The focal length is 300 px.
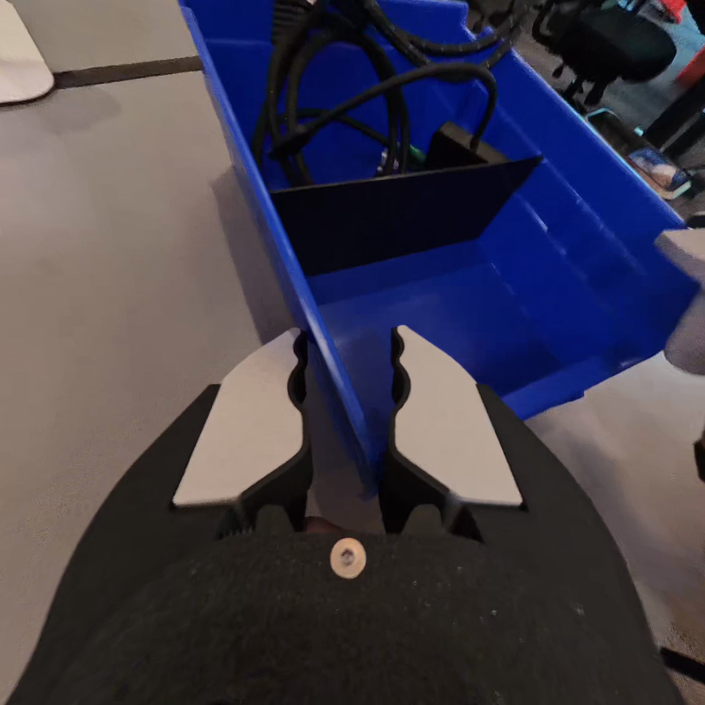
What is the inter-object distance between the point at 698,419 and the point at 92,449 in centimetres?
42.6

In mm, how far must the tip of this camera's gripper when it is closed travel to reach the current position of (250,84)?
199

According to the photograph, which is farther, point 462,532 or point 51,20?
point 51,20

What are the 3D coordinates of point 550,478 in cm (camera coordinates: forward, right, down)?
(6.6, 4.4, 2.8)

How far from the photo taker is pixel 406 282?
0.24 m

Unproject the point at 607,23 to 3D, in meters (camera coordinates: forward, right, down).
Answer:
(1.225, 1.057, -1.361)

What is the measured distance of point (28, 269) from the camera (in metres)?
0.19

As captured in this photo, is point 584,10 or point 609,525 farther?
point 584,10

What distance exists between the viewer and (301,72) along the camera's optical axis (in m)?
0.17

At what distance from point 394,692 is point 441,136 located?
27.6 centimetres

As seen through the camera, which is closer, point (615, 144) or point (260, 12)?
point (260, 12)

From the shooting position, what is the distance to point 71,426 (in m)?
0.16

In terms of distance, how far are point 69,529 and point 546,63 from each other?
332.3 centimetres

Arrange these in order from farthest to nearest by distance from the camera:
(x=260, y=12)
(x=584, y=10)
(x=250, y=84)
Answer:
(x=584, y=10) > (x=250, y=84) > (x=260, y=12)

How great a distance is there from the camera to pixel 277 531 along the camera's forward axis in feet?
0.18

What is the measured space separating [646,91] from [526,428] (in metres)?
3.70

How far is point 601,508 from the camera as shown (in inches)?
7.64

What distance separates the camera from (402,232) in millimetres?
215

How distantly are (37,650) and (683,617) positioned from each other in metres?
0.30

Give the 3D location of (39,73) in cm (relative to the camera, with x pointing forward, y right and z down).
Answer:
(25.2, -26.6, -23.7)

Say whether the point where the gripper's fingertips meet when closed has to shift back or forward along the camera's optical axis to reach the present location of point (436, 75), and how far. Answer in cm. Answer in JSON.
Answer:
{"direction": "forward", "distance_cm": 2.0}

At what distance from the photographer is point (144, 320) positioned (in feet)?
0.62

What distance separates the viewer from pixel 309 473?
7.6cm

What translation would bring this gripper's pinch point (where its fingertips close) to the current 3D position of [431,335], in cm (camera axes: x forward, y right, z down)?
(7.8, 6.0, -0.3)

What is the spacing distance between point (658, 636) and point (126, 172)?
47.0 centimetres

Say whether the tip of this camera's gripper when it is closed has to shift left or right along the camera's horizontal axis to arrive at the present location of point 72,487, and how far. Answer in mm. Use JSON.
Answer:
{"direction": "left", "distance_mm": 138}

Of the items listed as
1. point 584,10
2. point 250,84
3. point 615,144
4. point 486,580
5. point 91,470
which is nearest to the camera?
point 486,580
